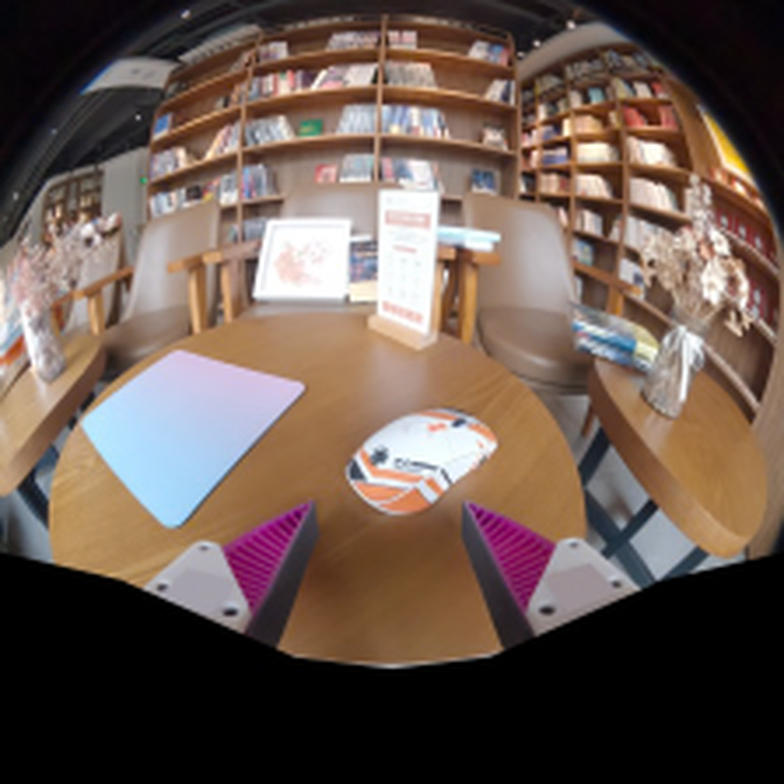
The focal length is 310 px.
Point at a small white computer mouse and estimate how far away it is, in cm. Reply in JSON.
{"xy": [411, 460], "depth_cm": 20.4}
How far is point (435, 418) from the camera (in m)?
0.24
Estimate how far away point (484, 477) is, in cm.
23.5
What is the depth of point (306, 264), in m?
0.87
